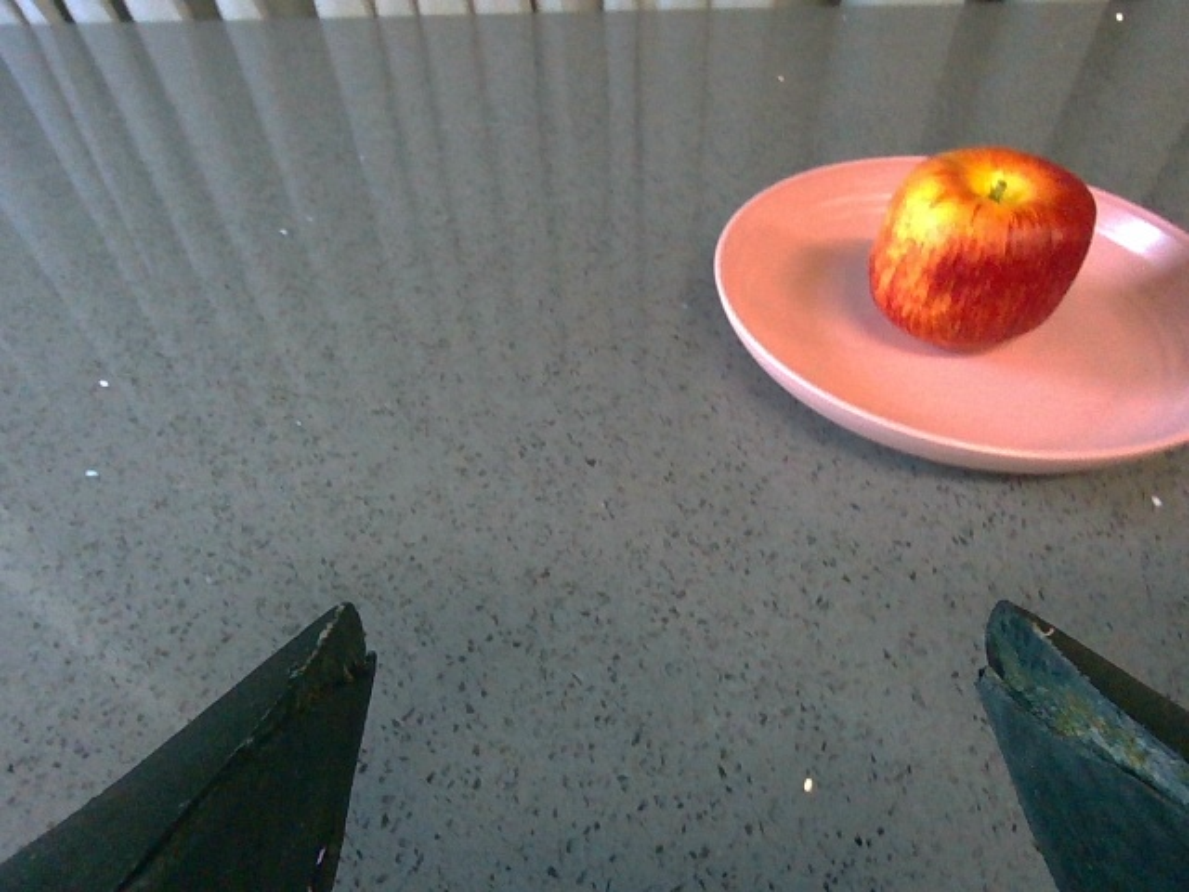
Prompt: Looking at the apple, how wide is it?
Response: roughly 6.7 centimeters

